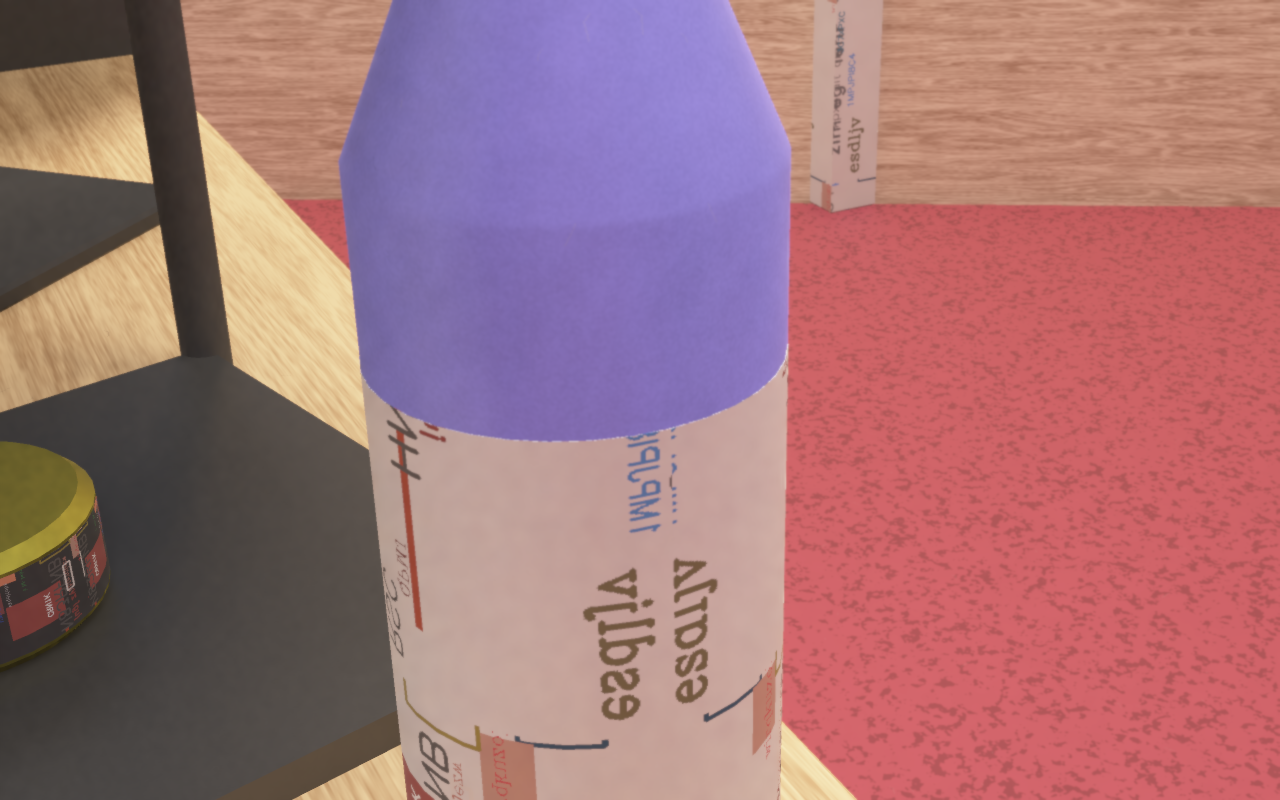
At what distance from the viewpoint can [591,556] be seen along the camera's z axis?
270 mm

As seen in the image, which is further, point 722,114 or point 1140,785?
point 1140,785

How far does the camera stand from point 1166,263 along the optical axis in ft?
8.24

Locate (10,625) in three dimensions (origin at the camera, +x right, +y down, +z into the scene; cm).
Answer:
(-16.8, 6.0, 44.0)

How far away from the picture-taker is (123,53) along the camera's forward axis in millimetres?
1098

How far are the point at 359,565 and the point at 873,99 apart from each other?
2.31 meters

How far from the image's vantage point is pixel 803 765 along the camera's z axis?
0.42m

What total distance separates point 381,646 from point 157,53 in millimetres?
247

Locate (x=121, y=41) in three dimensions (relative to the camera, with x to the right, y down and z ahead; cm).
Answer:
(-34.5, -23.8, 109.5)

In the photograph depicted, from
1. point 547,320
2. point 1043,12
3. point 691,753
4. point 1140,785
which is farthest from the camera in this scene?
point 1043,12

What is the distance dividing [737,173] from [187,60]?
387 mm

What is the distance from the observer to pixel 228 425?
578 mm

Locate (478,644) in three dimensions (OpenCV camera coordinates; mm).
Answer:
(-28, 42, 282)

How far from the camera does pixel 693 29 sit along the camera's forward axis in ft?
0.83

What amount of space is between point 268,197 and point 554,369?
0.61 metres

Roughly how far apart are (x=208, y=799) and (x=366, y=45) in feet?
8.10

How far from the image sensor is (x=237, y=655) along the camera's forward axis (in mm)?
451

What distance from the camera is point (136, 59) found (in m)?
0.58

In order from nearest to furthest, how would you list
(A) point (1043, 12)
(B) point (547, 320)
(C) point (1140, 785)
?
1. (B) point (547, 320)
2. (C) point (1140, 785)
3. (A) point (1043, 12)

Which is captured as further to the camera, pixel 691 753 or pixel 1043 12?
pixel 1043 12

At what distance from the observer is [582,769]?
0.947ft

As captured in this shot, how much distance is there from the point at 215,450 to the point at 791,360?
170.6 cm
